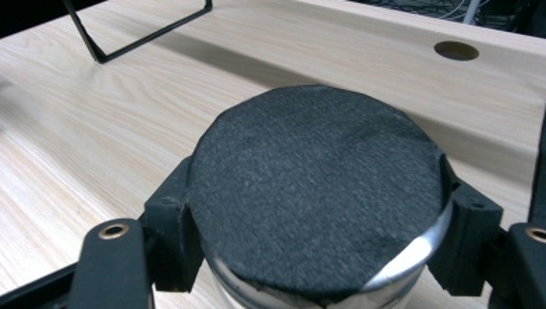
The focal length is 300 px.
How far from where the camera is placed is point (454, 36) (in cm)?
38.1

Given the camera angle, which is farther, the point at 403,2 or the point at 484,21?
the point at 403,2

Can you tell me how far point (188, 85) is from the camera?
1.089 feet

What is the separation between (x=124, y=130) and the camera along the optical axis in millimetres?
285

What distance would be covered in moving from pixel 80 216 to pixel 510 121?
36.4 cm

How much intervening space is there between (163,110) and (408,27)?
340 mm

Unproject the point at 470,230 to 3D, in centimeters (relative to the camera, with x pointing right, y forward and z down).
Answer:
(4.4, 6.7, 1.7)

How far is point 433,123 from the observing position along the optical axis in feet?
0.885

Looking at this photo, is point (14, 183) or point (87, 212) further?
point (14, 183)

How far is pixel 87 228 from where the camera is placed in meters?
0.213

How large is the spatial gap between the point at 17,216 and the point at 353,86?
0.308 meters

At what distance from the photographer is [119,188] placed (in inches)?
9.30

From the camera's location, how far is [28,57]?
398 mm

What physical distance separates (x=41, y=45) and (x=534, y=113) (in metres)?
0.594

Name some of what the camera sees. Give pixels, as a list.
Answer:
- black fabric-covered lid (318, 194)

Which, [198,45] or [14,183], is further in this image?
[198,45]

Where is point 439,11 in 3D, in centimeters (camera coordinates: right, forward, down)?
(104.7, 186.3, -89.8)

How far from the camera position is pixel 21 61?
1.281 ft
